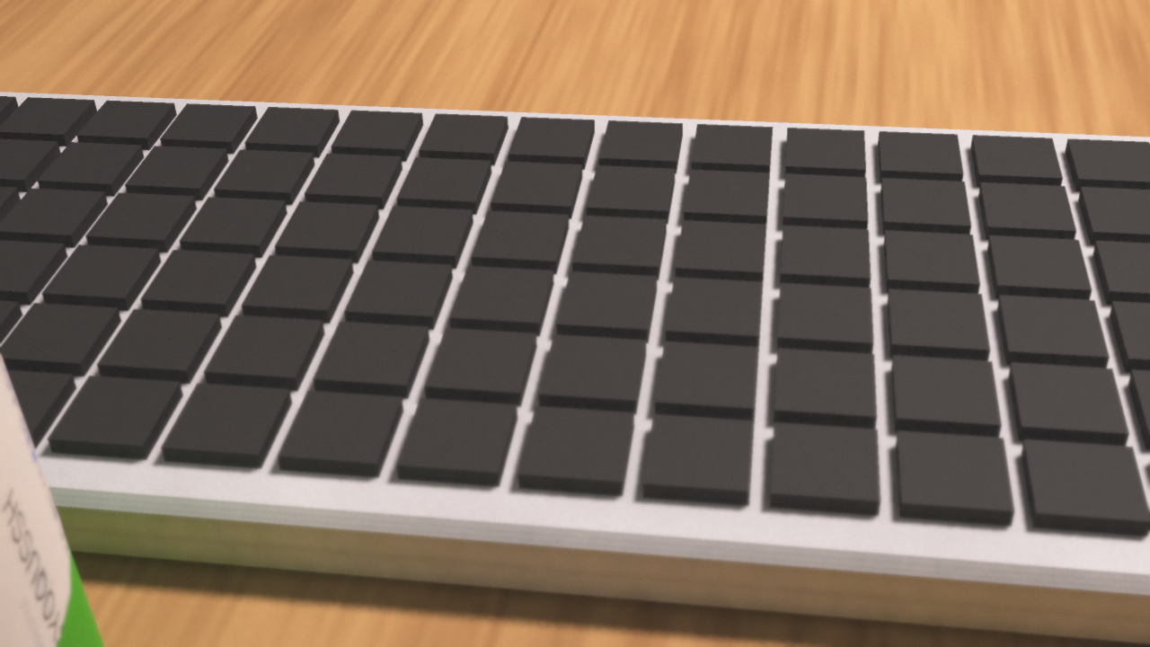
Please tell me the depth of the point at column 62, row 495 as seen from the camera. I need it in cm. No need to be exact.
About 22 centimeters
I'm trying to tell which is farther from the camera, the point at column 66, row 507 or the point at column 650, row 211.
The point at column 650, row 211
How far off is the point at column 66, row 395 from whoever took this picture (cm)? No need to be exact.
About 23 centimeters
